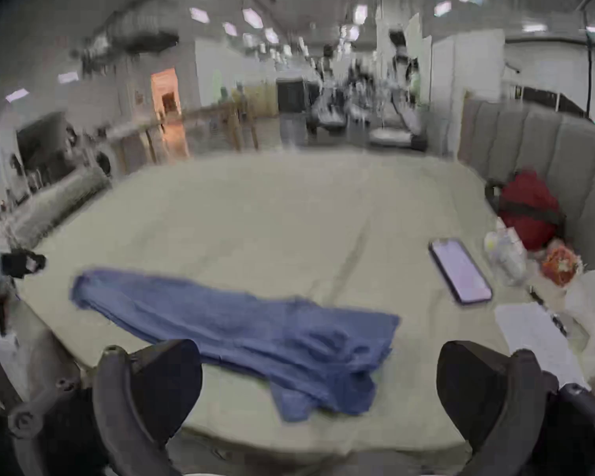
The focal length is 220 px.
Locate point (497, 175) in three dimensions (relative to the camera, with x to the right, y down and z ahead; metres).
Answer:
(0.739, -0.238, 0.587)

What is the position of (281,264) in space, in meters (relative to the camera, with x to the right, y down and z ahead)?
(-0.030, 0.049, 0.424)

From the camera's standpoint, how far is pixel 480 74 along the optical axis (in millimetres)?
1505

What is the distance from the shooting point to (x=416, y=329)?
27.7cm

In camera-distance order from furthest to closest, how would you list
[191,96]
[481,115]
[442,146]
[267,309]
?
1. [191,96]
2. [442,146]
3. [481,115]
4. [267,309]

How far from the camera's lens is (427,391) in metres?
0.201

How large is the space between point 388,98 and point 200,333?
8.950ft

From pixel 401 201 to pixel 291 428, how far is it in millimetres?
594

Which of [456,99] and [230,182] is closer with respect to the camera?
[230,182]

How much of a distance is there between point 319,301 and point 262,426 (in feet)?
0.670

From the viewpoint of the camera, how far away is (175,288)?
0.376 meters

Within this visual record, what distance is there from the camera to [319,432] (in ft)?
0.616

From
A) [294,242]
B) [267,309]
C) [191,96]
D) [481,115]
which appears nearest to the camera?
[267,309]

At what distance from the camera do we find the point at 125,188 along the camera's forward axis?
1052 millimetres

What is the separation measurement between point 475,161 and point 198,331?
1.130 m

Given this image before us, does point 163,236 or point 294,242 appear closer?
point 294,242

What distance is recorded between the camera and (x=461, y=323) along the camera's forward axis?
0.266m

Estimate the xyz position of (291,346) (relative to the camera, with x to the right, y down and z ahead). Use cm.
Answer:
(-0.9, 13.4, 25.7)

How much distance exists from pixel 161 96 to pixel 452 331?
28.943ft

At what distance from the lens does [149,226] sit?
0.608 metres

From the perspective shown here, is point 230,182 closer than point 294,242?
No

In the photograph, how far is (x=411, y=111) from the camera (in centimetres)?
202.1

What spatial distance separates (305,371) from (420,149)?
2572 millimetres
